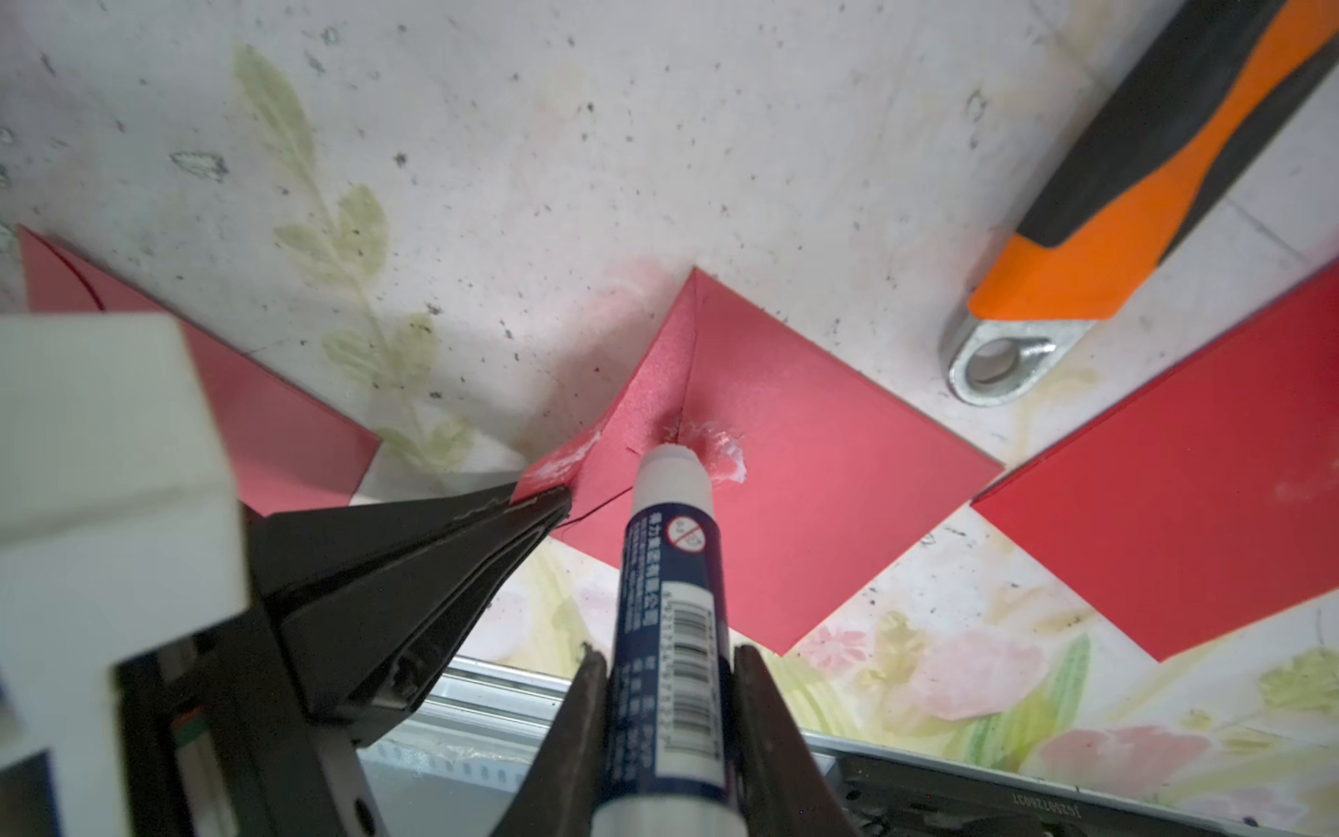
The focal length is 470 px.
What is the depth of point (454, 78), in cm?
10.7
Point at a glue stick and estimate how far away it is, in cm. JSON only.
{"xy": [671, 579], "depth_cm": 9.6}
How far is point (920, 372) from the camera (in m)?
0.130
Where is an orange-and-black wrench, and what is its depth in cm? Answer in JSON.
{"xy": [1160, 165], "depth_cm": 8.8}
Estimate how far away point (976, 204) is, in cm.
10.7
